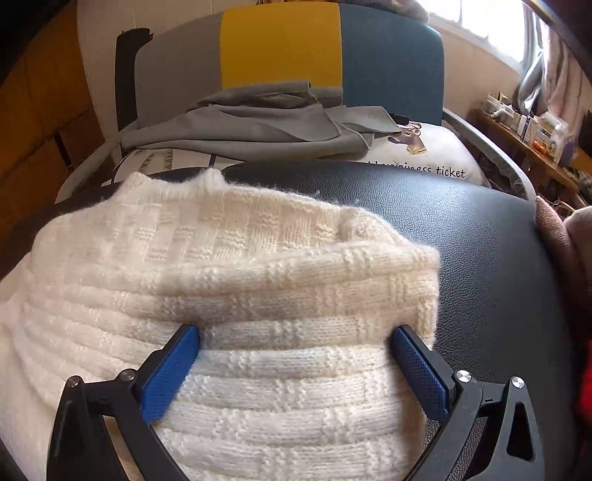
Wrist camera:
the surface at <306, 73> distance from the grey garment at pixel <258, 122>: 26.6 cm
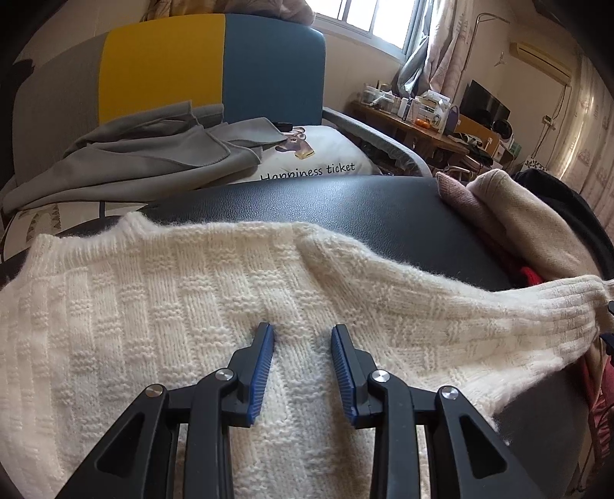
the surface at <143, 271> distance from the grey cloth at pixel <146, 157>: 41.1 cm
